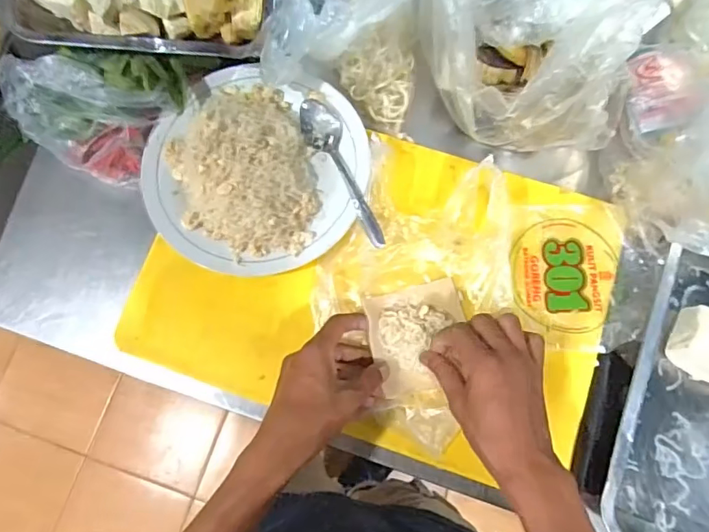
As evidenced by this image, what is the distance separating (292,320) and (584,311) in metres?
0.282

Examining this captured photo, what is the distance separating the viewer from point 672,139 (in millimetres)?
459

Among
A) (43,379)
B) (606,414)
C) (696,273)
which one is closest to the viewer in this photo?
(606,414)

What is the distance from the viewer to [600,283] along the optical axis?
1.609 ft

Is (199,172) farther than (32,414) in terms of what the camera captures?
No

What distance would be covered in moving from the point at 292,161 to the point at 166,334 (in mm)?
208

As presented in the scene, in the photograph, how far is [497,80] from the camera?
0.523 meters

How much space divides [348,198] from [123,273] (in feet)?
0.794

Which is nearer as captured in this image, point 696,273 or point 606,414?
point 606,414

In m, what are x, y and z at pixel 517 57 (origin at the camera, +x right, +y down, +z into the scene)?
(0.164, -0.210, 0.507)

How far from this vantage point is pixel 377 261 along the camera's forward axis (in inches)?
19.40

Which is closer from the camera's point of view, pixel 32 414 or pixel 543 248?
pixel 543 248

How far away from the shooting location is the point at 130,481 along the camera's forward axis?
1.282m

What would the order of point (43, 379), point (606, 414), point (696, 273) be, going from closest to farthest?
point (606, 414) < point (696, 273) < point (43, 379)

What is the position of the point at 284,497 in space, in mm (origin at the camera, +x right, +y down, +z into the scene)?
(-66, 218, 473)

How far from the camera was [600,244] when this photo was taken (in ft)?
1.643

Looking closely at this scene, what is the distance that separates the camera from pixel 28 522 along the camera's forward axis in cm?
121.5

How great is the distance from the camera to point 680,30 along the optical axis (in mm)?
525

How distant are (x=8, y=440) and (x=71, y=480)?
7.21 inches

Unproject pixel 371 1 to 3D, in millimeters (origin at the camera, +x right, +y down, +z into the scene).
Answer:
(15, -242, 461)

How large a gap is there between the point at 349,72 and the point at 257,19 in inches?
4.27

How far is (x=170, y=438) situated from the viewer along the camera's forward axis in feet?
4.297

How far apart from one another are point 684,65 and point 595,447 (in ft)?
1.219
